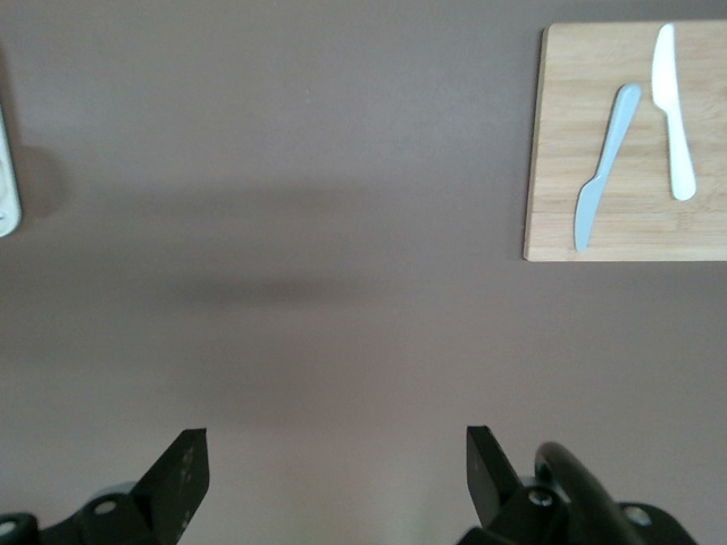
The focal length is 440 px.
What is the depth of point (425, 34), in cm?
44.0
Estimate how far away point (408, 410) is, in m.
0.555
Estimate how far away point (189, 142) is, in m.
0.470
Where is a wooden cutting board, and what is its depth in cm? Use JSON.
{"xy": [588, 59], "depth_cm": 43.6}
